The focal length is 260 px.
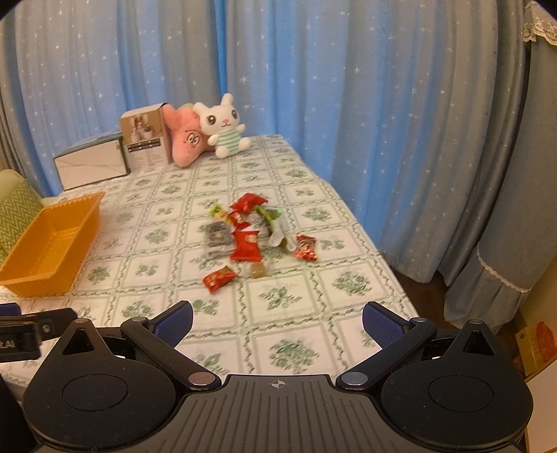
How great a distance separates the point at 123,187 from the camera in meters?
0.62

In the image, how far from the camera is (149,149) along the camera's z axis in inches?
26.90

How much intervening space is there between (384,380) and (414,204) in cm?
124.0

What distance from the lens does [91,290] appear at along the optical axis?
0.35 meters

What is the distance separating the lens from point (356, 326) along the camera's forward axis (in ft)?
0.98

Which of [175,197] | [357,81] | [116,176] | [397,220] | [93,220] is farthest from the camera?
[397,220]

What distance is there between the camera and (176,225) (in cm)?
47.7

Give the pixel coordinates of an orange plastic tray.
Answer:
[21, 279]

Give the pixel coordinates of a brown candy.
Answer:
(258, 270)

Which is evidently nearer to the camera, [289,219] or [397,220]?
[289,219]

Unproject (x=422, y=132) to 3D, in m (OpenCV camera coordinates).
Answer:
(0.602, -0.452, 0.891)

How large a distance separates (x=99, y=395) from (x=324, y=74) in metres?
1.01

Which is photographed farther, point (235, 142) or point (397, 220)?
point (397, 220)

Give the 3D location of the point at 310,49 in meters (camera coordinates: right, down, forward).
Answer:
(0.116, -0.677, 0.735)

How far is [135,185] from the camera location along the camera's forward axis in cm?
62.5

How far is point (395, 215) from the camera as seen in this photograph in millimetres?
1191

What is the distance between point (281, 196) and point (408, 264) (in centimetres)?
103.5

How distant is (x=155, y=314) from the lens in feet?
1.04

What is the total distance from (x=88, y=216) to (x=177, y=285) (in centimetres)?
24.7

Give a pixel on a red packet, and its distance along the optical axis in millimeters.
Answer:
(219, 277), 350 millimeters
